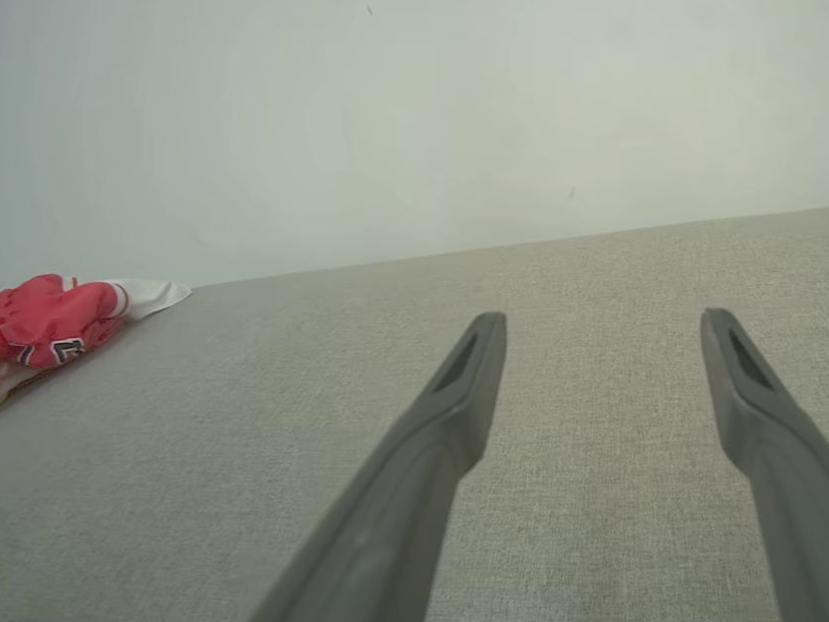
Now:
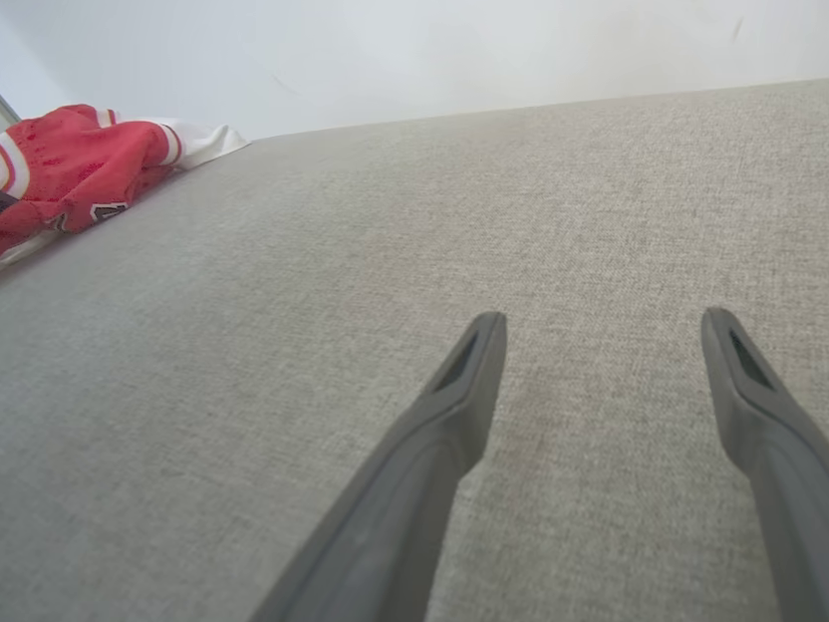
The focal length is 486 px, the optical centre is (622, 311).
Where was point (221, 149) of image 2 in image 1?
[165, 301]
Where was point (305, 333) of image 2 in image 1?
[325, 408]
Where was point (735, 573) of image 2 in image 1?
[543, 450]
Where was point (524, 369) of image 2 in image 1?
hidden
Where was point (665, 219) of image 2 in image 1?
[518, 328]
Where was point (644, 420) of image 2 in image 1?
[510, 412]
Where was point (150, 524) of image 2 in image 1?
[264, 505]
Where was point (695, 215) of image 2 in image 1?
[533, 325]
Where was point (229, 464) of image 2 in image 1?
[304, 470]
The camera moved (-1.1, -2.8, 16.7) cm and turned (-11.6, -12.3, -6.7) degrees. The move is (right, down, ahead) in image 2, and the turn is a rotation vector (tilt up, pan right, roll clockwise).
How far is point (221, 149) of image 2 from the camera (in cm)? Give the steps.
Same point in image 1: (165, 301)
Lens distortion: too large to triangulate
Depth by eye ≈ 41.7 cm
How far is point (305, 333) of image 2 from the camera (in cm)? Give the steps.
Same point in image 1: (325, 408)
Lens distortion: small
Corrected for the turn = (325, 408) rotated by (11.6, 12.3, 6.7) degrees = (453, 278)
Disparity in x = 453 - 305 = 148 px
Pixels from centre = 453 - 622 = -169 px
Depth = (focal length · move right - pixels from centre · move ahead) / disparity = (486 · (-1.1) - (-169) · 16.7) / 148 = (-534.6 - (-2822.3)) / 148 = 2287.7 / 148 = 15.5 cm
